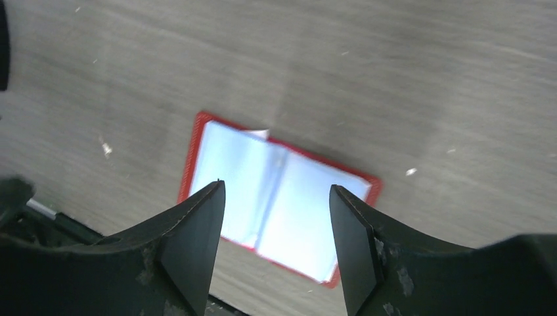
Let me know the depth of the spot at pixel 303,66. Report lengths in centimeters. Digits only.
20.7
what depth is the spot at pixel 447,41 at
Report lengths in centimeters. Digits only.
17.9
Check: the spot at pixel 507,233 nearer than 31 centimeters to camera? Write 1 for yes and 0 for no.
1
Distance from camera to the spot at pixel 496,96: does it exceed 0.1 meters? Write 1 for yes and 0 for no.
1
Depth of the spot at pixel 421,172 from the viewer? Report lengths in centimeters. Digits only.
20.1
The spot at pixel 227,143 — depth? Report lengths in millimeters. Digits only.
232
